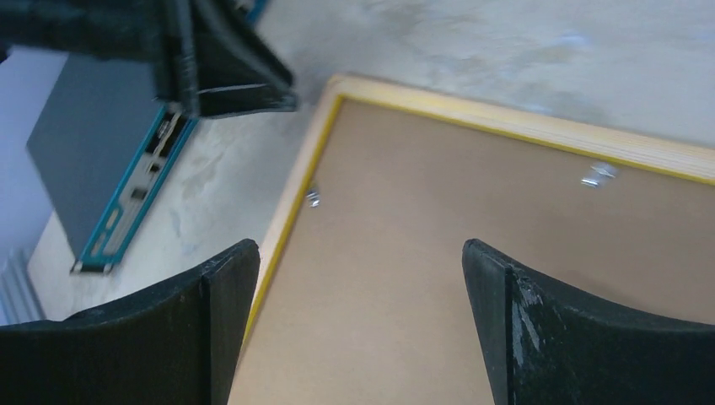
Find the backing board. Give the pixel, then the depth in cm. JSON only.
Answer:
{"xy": [422, 235], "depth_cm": 25.2}

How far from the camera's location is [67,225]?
1.437 ft

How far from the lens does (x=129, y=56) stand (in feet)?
0.785

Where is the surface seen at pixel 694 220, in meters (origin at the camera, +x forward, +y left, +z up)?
(0.184, -0.168, -0.006)

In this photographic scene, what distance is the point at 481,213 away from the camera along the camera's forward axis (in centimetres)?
23.5

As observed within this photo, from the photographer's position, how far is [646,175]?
0.646 feet

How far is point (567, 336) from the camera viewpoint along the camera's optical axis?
0.073m

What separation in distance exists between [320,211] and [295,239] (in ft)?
0.108

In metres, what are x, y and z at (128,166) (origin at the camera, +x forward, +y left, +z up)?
(0.394, 0.256, 0.046)

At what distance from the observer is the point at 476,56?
261 millimetres

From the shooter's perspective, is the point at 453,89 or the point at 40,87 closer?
the point at 453,89

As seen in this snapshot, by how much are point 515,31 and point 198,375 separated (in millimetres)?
270

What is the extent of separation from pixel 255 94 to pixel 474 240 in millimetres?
211

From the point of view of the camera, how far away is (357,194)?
28.2 cm

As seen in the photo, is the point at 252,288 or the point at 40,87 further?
the point at 40,87

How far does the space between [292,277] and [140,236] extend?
250 mm

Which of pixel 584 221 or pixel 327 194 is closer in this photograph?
pixel 584 221

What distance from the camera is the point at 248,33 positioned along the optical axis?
27.9cm
